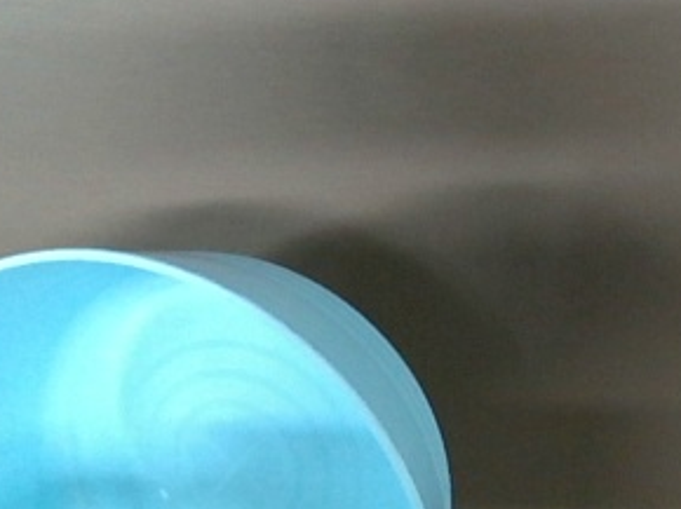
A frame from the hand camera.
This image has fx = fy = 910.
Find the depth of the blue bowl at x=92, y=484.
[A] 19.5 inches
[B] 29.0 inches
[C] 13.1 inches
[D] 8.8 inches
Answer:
D
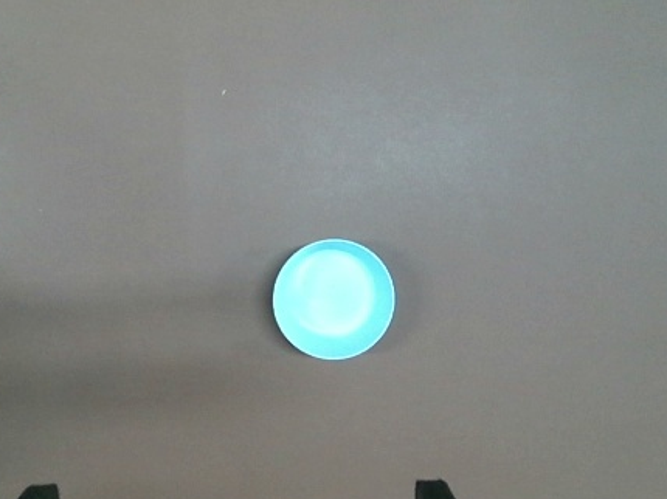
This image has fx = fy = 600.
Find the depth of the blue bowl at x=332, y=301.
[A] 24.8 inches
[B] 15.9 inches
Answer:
A
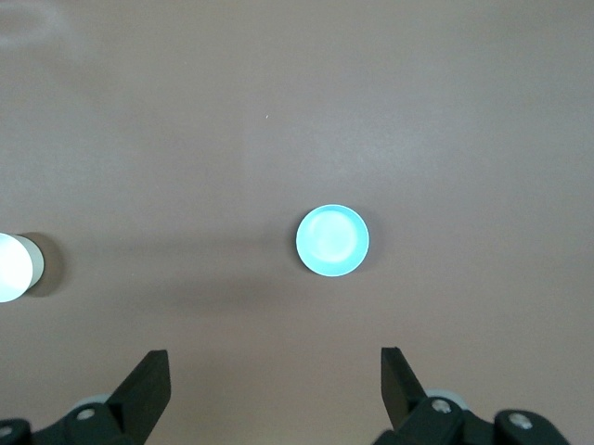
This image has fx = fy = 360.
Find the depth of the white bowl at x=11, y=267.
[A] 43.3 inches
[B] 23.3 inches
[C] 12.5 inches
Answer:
B
